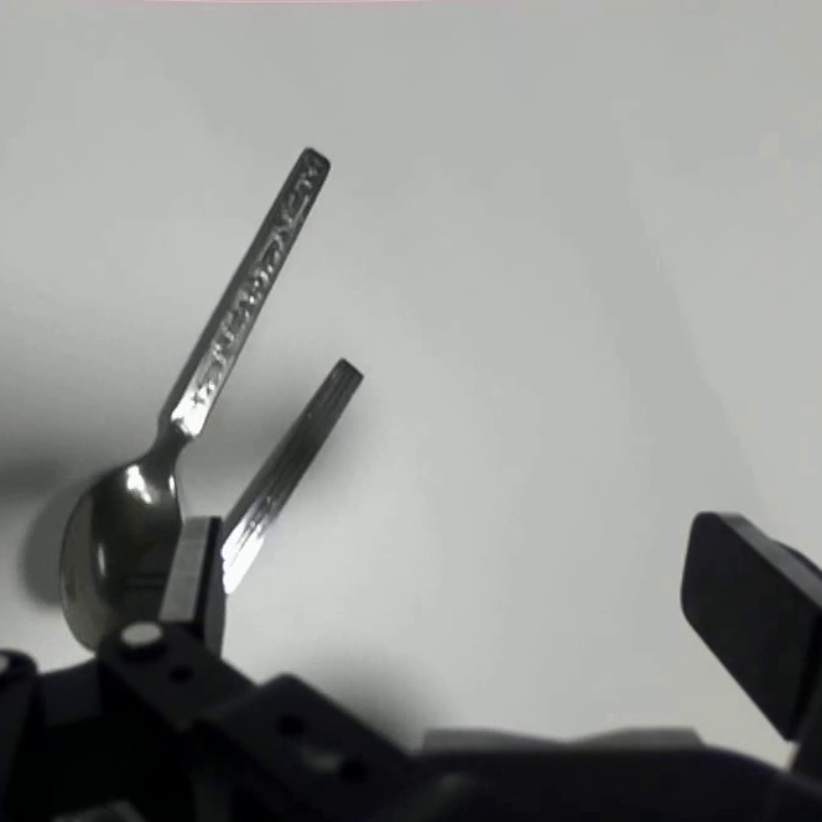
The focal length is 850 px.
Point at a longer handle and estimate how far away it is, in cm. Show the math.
Location: (212, 360)
Endpoints: (176, 431), (316, 151)
Size in the image = sqrt((316 - 176)^2 + (431 - 151)^2) = 313 px
Real size: about 7.9 cm
Depth = focal length * real size / size in the image = 850 * 7.9 / 313 = 21.5 cm
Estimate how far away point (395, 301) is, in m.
0.229
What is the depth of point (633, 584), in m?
0.277
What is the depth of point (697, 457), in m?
0.283
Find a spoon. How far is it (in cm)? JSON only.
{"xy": [124, 524], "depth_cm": 19.1}
